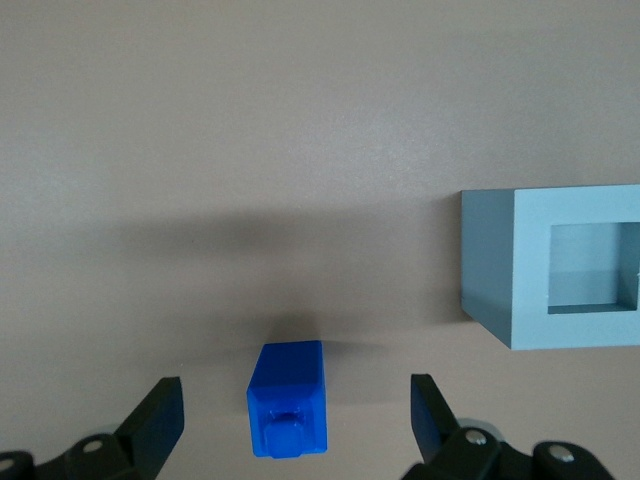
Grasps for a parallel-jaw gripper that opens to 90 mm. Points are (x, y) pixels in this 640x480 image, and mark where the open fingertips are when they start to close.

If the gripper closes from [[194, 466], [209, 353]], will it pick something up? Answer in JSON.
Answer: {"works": false, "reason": "misses"}

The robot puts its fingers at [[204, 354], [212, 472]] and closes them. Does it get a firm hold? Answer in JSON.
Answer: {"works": false, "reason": "misses"}

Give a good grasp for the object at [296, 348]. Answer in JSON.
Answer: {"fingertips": [[236, 409], [342, 406]]}

